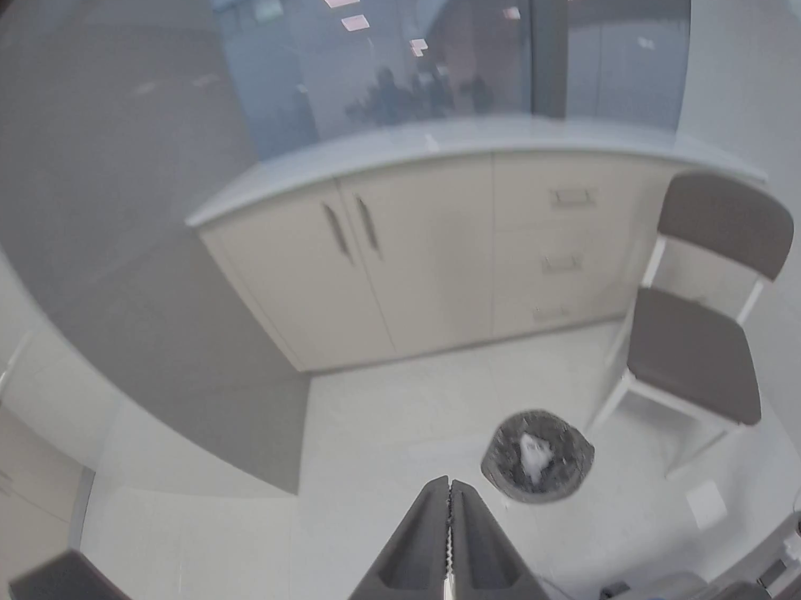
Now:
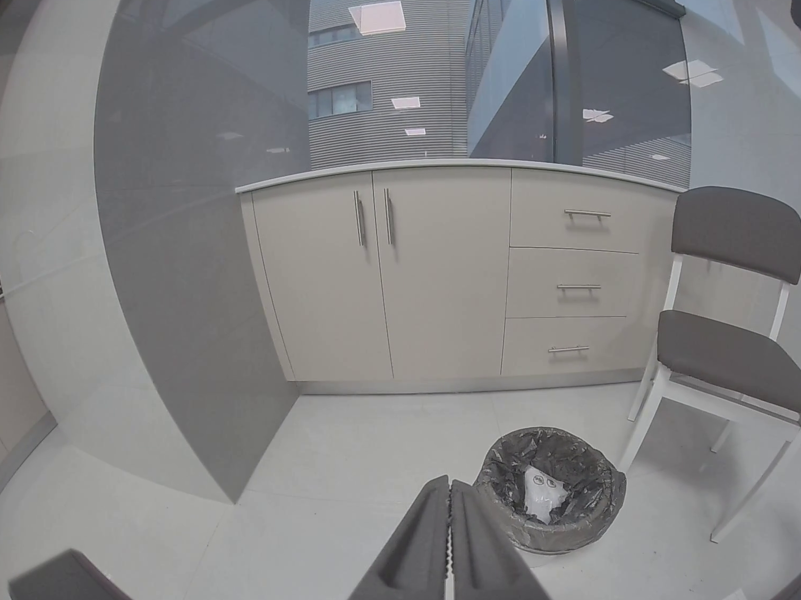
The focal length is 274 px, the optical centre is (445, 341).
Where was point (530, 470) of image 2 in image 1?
[524, 438]
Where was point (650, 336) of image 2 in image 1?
[629, 294]
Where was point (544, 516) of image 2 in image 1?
[536, 475]
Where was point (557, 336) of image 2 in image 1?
[541, 299]
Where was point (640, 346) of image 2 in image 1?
[620, 299]
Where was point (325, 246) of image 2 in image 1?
[304, 259]
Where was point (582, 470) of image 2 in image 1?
[563, 442]
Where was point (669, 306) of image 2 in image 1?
[648, 281]
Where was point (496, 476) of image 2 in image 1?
[497, 454]
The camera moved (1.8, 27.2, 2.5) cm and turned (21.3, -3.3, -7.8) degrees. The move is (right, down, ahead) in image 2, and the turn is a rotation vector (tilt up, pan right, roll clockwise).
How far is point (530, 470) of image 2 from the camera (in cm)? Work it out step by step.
In image 1: (524, 438)
Lens distortion: too large to triangulate
Depth ≈ 55.1 cm
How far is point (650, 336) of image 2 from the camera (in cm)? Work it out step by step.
In image 1: (629, 294)
Lens distortion: too large to triangulate
Depth ≈ 90.4 cm
